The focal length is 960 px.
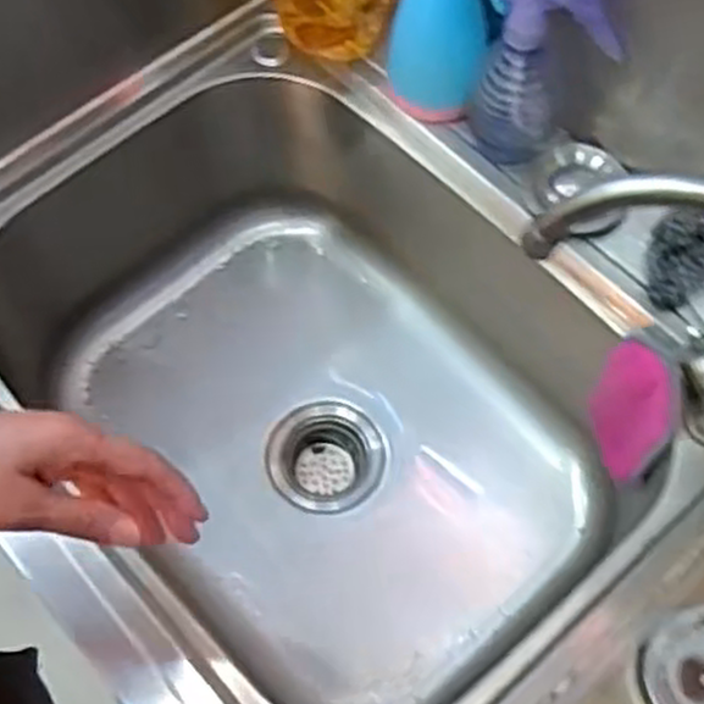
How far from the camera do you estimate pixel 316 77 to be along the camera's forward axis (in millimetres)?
859

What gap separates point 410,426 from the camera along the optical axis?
36.48 inches

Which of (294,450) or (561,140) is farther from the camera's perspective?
(294,450)

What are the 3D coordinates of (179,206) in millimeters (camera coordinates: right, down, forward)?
(-177, -150, 991)

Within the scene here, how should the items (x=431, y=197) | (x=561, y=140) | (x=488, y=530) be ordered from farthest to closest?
(x=431, y=197) > (x=488, y=530) > (x=561, y=140)

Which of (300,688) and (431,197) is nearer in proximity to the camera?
(300,688)

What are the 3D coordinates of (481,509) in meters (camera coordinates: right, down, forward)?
(0.119, 0.144, 0.876)

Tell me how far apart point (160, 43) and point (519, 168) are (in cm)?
34.1

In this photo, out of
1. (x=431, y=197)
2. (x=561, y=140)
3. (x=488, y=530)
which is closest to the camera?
(x=561, y=140)

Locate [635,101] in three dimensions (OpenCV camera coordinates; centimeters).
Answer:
(22.0, -19.4, 74.5)

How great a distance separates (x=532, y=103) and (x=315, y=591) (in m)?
0.458

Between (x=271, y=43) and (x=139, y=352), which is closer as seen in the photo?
(x=271, y=43)

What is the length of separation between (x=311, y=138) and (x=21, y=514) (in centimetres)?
57.8

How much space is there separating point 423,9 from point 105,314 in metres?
0.450

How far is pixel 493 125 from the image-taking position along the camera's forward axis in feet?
2.537

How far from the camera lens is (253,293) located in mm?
1003

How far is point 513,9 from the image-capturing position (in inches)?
26.80

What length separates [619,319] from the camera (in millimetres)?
756

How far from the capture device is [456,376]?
94.4 centimetres

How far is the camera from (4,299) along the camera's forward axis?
0.836 meters

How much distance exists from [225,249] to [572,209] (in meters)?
0.551

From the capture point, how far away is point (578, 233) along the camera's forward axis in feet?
2.523

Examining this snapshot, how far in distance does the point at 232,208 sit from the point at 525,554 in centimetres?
46.0
